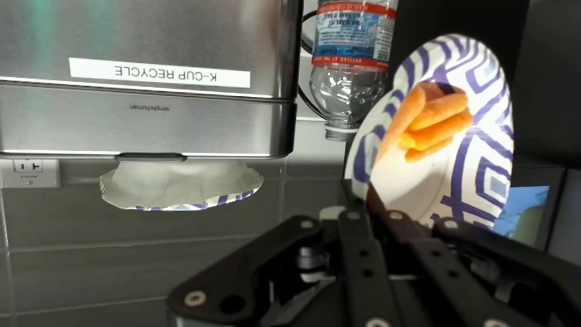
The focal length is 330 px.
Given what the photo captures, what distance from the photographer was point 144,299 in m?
0.57

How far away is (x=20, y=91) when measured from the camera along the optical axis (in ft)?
0.70

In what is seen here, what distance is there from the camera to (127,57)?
229mm

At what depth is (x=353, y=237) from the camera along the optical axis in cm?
10.4

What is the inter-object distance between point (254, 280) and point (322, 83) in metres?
0.18

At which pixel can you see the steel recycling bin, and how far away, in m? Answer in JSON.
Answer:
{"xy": [159, 127], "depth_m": 0.245}

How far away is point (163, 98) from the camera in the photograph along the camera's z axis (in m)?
0.24

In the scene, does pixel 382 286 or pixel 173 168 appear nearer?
pixel 382 286

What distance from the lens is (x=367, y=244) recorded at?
100 millimetres

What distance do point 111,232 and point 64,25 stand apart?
15.23 inches

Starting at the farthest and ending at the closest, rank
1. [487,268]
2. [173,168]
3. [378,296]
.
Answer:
1. [173,168]
2. [487,268]
3. [378,296]

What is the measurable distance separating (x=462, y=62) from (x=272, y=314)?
0.15 metres

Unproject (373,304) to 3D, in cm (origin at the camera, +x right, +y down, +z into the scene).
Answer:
(1.8, 3.1, 7.4)

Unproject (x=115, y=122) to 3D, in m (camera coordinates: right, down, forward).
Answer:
(-0.125, -0.030, 0.236)

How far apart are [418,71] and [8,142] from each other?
255 millimetres

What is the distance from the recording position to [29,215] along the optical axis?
0.47m

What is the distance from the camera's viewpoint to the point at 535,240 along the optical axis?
261 mm

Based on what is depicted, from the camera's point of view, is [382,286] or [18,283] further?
[18,283]
